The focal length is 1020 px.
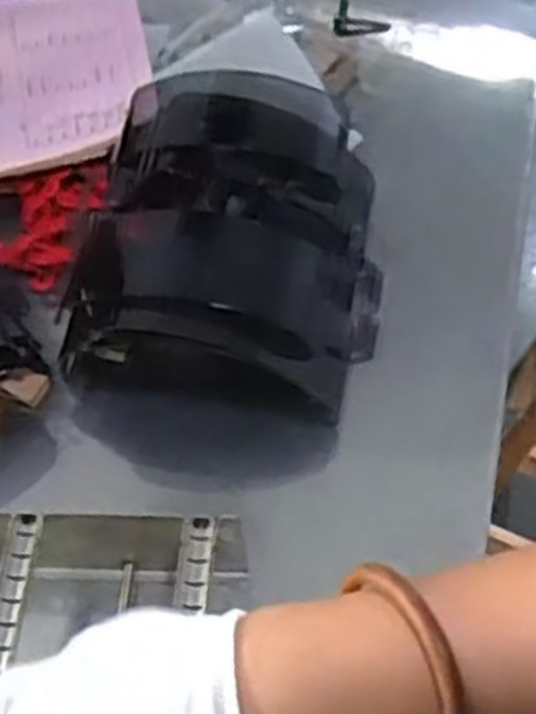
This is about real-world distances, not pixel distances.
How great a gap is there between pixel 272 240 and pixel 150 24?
12.11 inches

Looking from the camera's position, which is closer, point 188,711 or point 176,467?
point 188,711

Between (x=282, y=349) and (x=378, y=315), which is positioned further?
(x=378, y=315)

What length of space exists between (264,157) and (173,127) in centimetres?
6.0

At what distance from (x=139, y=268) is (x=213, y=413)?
0.351 feet

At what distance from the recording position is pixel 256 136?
641 millimetres

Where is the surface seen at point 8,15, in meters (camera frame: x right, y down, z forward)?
(-0.200, -0.259, 0.817)

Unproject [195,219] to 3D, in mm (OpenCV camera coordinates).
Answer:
(-43, -79, 607)

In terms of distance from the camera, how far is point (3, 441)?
2.055 ft

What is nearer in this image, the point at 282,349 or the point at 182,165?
the point at 282,349

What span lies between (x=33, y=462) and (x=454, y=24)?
0.59m

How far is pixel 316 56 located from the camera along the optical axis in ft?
2.50

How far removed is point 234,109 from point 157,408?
188 mm

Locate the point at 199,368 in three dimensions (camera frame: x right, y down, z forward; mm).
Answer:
(-39, 7, 587)

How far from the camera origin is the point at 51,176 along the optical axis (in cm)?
73.1

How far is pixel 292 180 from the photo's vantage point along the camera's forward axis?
63.2 cm

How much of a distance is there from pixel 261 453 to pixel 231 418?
3.0 centimetres

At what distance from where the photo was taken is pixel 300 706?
31.9 centimetres

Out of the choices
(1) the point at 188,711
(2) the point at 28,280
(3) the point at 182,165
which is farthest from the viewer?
(2) the point at 28,280

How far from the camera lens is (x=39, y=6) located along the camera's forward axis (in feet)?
2.73

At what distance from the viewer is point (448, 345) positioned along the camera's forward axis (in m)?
0.65

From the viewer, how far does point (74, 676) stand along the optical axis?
1.206ft

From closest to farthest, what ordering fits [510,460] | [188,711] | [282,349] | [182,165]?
[188,711] < [282,349] < [182,165] < [510,460]
